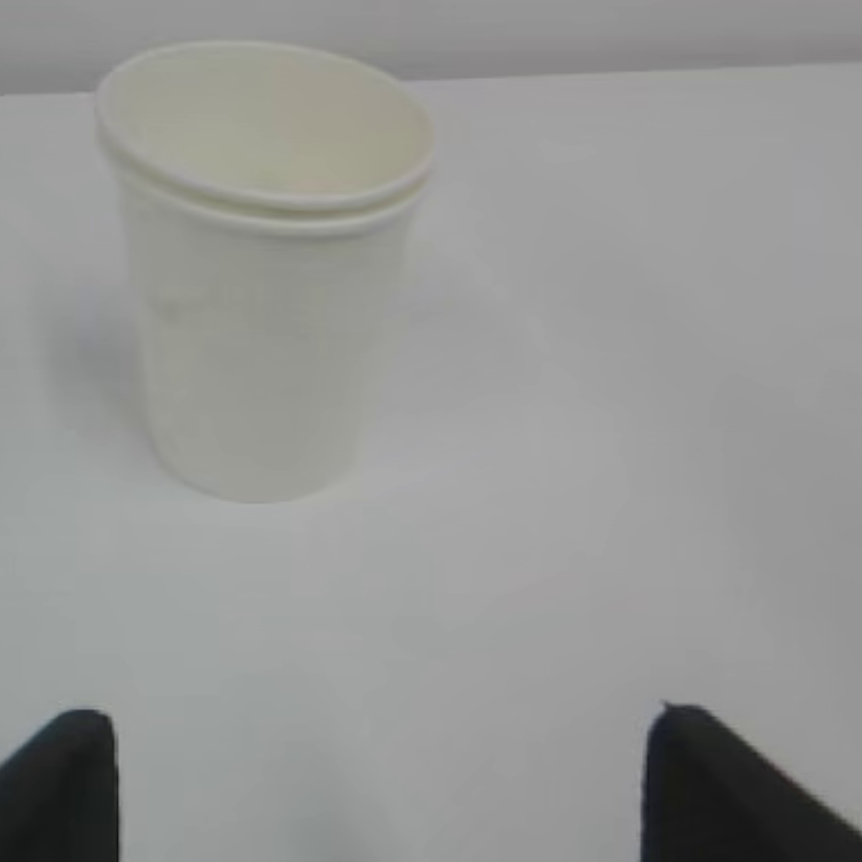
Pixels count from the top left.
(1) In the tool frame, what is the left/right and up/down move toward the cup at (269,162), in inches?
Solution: 1.0 in to the left / 2.1 in up
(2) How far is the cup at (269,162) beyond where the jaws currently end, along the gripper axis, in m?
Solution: 0.173 m
